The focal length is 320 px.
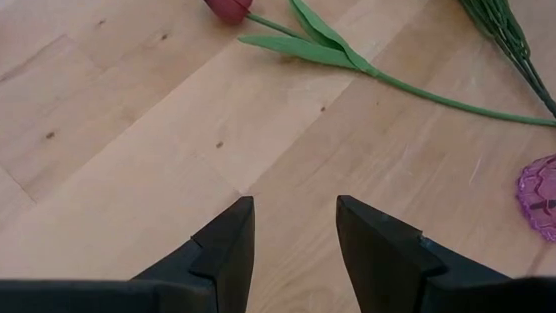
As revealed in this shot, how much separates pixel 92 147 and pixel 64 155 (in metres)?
0.019

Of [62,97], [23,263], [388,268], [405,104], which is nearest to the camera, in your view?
[388,268]

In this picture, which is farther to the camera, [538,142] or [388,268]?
[538,142]

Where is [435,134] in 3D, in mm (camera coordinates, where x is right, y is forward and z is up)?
(128, 269, 18)

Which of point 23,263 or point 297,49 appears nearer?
point 23,263

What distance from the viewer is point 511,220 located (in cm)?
25.6

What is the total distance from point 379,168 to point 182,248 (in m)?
0.209

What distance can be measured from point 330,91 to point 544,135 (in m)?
0.189

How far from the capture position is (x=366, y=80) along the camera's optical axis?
0.904 ft

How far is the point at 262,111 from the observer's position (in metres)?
0.253

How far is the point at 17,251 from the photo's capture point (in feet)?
0.652

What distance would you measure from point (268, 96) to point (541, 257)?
0.790ft

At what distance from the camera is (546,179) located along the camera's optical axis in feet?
0.818

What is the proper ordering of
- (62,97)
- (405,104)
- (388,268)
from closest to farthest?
(388,268)
(62,97)
(405,104)

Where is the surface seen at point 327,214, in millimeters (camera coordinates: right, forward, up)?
(35, 236, -42)

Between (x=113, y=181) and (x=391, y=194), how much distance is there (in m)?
0.203

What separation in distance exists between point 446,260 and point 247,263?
0.050 meters

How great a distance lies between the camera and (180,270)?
59mm

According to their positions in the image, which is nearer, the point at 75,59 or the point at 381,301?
the point at 381,301

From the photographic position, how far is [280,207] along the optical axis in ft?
0.764

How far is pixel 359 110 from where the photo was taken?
0.872ft

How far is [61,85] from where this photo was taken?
236 mm

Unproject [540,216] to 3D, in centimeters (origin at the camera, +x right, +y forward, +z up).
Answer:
(19.5, 24.8, -4.5)
